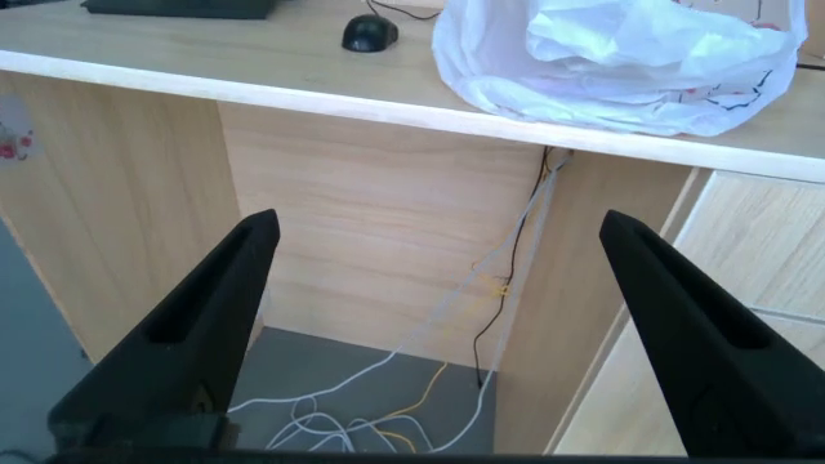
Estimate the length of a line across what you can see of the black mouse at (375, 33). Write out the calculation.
Actual size: about 5.7 cm
Endpoints: (344, 33), (397, 33)
Apparent size = 397 - 344 = 53 px
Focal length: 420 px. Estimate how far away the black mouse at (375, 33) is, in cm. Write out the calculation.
Distance = focal length * actual size / apparent size = 420 * 5.7 / 53 = 45.2 cm
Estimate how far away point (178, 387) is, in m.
0.073
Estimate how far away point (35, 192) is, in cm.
52.8
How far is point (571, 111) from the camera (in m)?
0.300
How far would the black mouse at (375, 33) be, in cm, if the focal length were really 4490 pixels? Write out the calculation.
Distance = focal length * actual size / apparent size = 4490 * 5.7 / 53 = 482.9 cm
